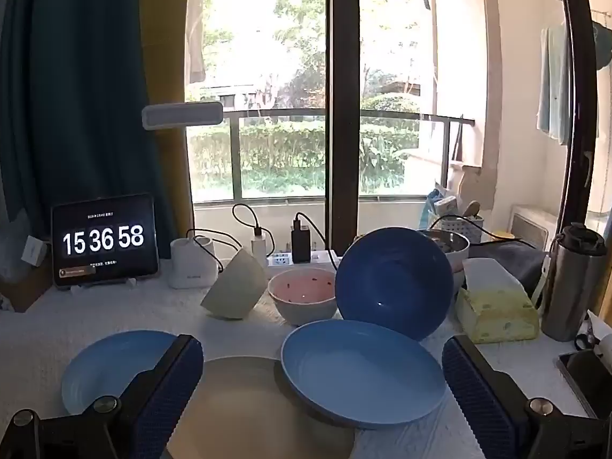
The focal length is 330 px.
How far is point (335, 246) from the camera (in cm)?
82.5
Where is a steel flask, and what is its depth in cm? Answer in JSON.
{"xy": [574, 283], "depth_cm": 36.6}
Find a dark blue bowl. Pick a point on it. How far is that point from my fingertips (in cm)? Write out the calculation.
Where the fingertips would meet: pixel (324, 335), depth ≈ 12.9 cm
Dark blue bowl: pixel (395, 283), depth ≈ 51.6 cm
Forward = object depth - fingertip depth = 51.6 - 12.9 = 38.7 cm
Right of the fingertips ≈ 11.8 cm
Down from the fingertips ≈ 2.6 cm
Straight-line distance = √(forward² + right² + down²) = √(38.7² + 11.8² + 2.6²) = 40.5 cm
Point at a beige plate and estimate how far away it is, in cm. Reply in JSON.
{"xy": [262, 430], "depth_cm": 30.4}
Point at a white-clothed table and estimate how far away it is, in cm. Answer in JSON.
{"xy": [406, 457], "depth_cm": 26.6}
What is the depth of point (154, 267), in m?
0.616
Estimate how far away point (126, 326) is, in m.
0.461
